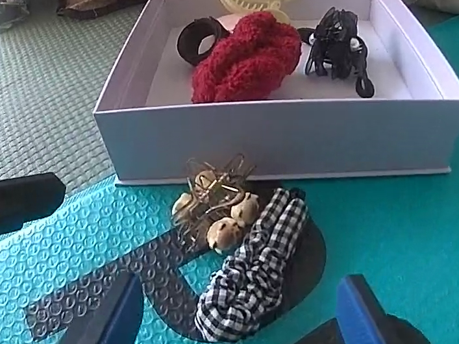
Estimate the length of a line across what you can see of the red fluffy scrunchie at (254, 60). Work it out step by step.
True size ≈ 4.7 cm
Opposite edges: (217, 42), (273, 90)
Apparent size = √((273 - 217)² + (90 - 42)²) = 74 px
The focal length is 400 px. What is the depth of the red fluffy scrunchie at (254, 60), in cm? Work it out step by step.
Distance = focal length · true size / apparent size = 400 · 4.7 / 74 = 25.4 cm
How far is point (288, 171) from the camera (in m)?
0.248
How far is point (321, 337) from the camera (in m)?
0.188
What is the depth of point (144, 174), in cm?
25.2
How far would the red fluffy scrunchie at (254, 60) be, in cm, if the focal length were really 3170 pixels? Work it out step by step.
Distance = focal length · true size / apparent size = 3170 · 4.7 / 74 = 201.3 cm
